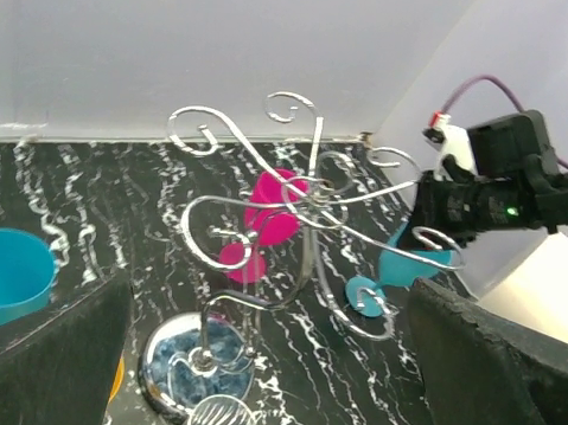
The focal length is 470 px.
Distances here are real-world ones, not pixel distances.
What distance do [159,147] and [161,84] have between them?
10.8 centimetres

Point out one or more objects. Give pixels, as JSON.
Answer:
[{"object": "rack", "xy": [308, 257]}]

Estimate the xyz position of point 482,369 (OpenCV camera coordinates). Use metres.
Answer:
(0.041, 0.032, 0.095)

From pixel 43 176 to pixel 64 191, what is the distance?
0.126ft

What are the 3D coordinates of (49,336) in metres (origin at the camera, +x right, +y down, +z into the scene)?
(-0.049, 0.026, 0.094)

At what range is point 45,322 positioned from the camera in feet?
0.323

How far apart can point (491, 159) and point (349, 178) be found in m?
0.500

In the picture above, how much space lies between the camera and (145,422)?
507mm

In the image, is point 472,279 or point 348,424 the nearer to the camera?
point 348,424

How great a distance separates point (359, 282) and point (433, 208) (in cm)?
26.7

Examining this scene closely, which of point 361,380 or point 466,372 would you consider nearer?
point 466,372

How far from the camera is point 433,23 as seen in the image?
935 millimetres

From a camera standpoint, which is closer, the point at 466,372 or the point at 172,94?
the point at 466,372

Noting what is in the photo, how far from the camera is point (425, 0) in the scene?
2.893 feet

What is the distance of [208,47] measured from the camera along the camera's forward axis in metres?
0.759

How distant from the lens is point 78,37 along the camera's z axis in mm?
648

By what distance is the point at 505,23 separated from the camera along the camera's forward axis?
0.871 metres

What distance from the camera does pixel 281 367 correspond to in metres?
0.626
